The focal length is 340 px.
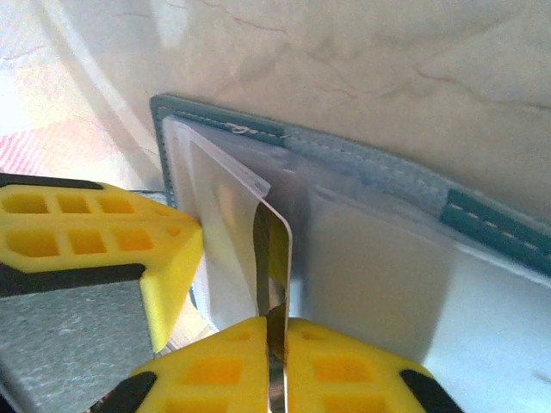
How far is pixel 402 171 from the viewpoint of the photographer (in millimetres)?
68

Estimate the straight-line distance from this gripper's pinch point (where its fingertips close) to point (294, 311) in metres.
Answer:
0.012

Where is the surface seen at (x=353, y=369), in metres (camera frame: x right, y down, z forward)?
(0.017, 0.033, 0.069)

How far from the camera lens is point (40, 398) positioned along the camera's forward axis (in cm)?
8.2

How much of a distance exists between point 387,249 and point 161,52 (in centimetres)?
9.0

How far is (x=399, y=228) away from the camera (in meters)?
0.069

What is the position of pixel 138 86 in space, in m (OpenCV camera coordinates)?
(-0.049, -0.045, 0.124)

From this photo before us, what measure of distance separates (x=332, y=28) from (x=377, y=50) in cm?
1.1

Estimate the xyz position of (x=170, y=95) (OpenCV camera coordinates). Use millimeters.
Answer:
(-34, -37, 113)

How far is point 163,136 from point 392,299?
0.093 m

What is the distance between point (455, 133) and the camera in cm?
6.0

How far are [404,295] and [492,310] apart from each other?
16mm

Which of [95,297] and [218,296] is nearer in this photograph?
[95,297]

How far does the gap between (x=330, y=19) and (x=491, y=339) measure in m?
0.069

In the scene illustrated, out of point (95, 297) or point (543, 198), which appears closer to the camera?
point (543, 198)

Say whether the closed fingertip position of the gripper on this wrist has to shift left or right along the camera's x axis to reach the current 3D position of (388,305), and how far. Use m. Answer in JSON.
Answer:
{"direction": "right", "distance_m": 0.025}

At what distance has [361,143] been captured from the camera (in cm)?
7.4

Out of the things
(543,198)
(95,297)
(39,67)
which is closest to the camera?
(543,198)

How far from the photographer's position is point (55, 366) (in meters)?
0.080

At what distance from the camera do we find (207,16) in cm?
8.7

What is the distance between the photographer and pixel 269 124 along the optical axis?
0.088 metres

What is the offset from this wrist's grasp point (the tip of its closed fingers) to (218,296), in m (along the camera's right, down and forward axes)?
(-0.023, 0.000, 0.042)

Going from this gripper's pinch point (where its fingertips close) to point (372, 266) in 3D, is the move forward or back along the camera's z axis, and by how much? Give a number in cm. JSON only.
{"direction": "back", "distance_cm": 1.7}

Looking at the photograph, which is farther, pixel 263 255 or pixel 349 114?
pixel 263 255

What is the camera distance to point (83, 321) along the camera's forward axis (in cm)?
7.9

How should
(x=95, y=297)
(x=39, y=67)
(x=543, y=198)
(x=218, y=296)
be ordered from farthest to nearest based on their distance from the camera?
(x=39, y=67)
(x=218, y=296)
(x=95, y=297)
(x=543, y=198)

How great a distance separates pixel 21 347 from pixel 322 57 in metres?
0.089
